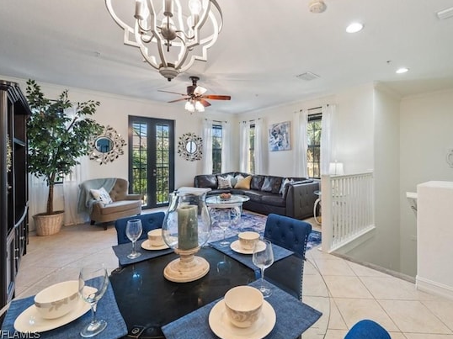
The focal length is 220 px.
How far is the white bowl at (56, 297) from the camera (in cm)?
90.4
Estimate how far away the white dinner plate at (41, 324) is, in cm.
84.3
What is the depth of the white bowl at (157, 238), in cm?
153.2
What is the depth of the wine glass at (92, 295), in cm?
85.4
